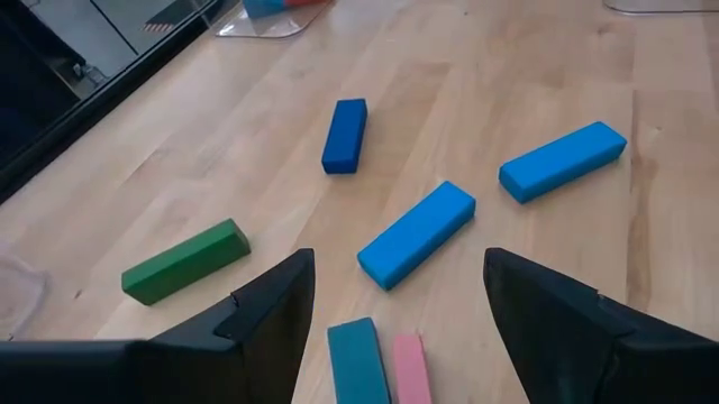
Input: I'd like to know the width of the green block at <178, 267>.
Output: 1.0 in
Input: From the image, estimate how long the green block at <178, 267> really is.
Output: 3.0 in
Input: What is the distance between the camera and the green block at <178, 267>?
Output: 8.8 in
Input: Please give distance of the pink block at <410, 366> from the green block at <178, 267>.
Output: 6.0 in
